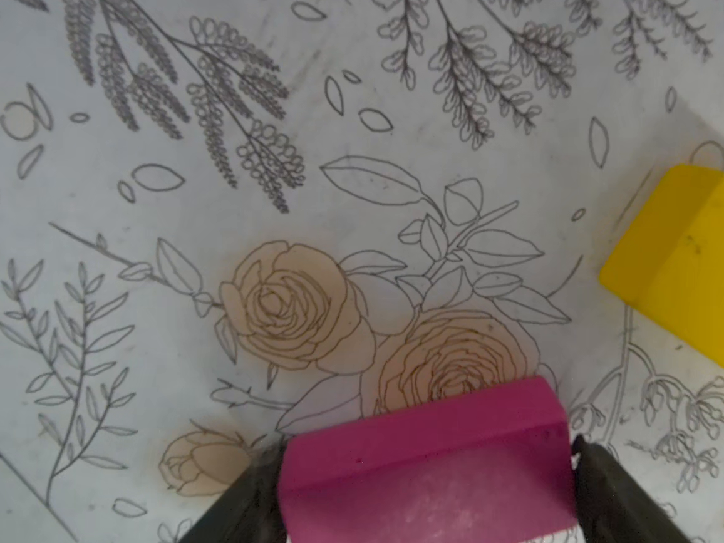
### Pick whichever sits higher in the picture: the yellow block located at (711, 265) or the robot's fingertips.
the yellow block located at (711, 265)

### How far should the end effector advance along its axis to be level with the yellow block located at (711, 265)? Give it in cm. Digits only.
0.8

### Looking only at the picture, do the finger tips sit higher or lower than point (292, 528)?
higher

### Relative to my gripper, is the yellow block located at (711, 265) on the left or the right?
right

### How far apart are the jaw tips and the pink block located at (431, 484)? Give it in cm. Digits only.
0.9

